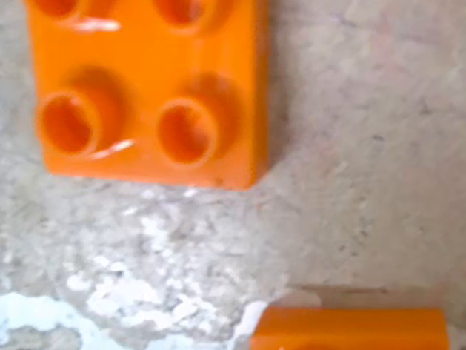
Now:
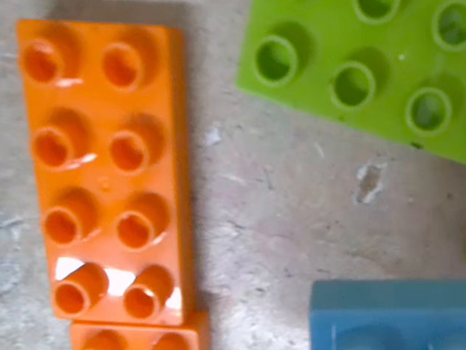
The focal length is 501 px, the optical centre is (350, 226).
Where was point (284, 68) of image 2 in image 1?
out of view
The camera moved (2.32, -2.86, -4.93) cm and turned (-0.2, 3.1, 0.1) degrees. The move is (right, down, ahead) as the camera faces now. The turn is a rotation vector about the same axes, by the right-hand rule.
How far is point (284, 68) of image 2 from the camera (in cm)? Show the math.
In image 1: out of view, so can't triangulate
Estimated depth ≈ 10.3 cm
